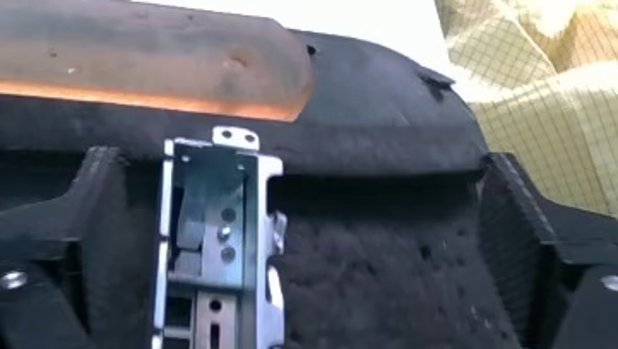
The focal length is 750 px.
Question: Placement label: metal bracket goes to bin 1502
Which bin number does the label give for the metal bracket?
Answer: Bin 1502

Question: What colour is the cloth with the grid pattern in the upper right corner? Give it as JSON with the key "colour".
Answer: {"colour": "pale yellow"}

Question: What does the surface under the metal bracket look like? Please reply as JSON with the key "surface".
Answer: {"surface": "dark, rough-looking black surface"}

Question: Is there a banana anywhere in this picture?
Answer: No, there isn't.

Question: Any idea how far the spot at x=214, y=312 is from the spot at pixel x=521, y=156 in cm?
Answer: 19.6

